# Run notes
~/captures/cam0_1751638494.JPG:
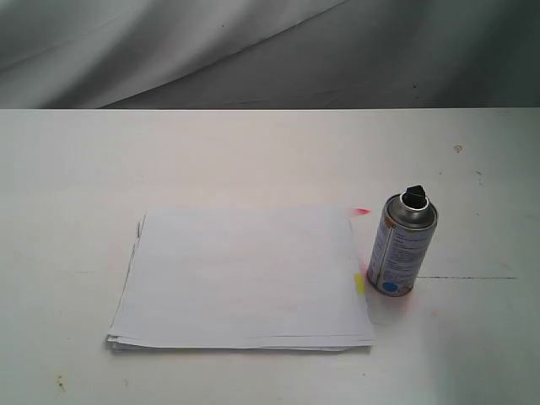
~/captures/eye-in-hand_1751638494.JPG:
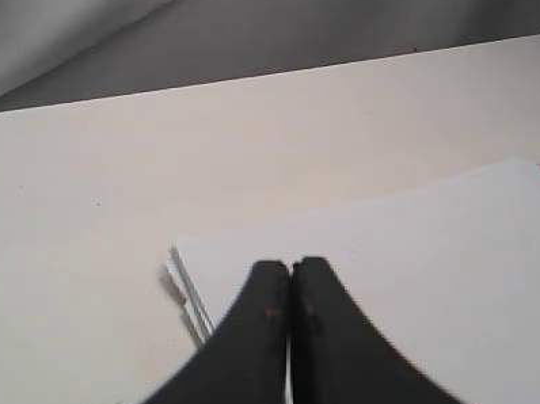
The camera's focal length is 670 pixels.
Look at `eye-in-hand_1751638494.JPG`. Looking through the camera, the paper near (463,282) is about 43.2 centimetres away.
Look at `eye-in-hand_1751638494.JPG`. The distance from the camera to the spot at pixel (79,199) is 52.0 centimetres.
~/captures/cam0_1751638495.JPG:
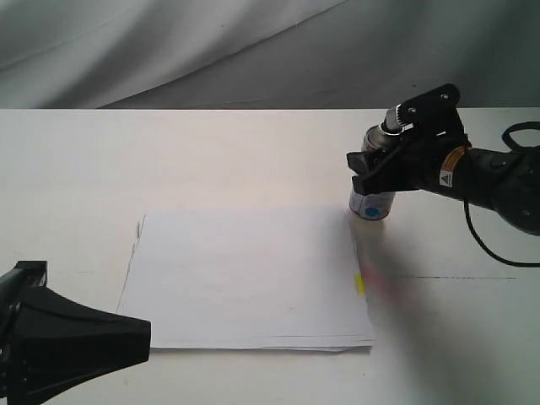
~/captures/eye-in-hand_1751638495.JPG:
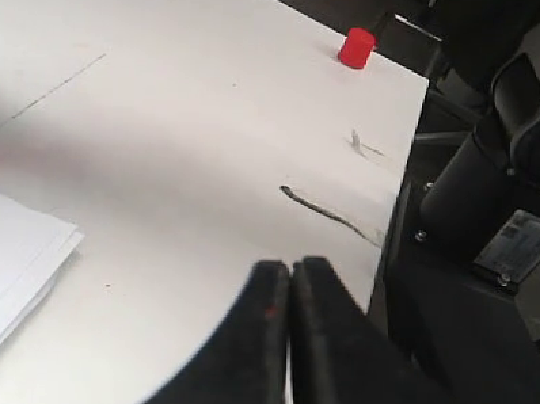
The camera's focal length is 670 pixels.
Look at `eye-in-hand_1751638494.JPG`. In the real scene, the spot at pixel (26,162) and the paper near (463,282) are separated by 36.8 centimetres, point to point.
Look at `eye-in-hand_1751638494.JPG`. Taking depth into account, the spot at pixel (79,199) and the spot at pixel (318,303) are 44.9 centimetres apart.
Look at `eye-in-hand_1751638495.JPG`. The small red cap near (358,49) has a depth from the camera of 74.0 centimetres.
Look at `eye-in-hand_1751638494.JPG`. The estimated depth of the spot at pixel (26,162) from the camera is 57.0 centimetres.
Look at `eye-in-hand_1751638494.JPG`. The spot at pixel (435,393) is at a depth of 7.6 centimetres.
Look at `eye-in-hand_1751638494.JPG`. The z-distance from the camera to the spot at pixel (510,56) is 77.2 centimetres.
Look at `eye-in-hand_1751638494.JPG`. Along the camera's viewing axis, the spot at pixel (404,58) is 77.2 centimetres out.
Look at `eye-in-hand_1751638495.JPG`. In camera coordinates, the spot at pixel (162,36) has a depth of 64.4 centimetres.
